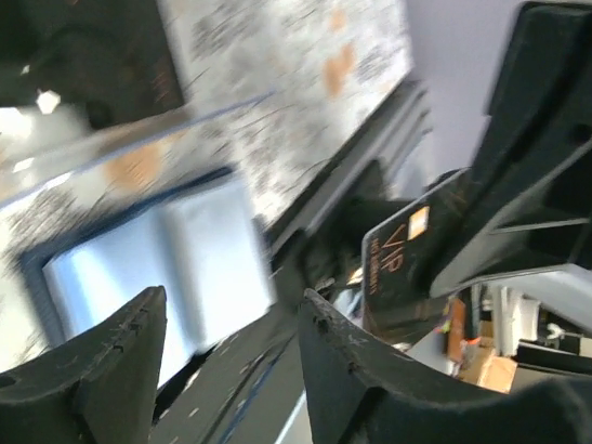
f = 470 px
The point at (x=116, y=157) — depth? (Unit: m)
0.237 m from the camera.
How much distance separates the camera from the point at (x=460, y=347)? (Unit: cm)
I'd estimate 87.5 cm.
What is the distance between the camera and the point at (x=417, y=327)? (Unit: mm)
Maybe 206 mm.
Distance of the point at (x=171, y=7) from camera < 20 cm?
no
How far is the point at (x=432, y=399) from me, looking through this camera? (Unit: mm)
The camera is 67 mm from the point at (x=432, y=399).
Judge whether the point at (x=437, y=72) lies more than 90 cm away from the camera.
no
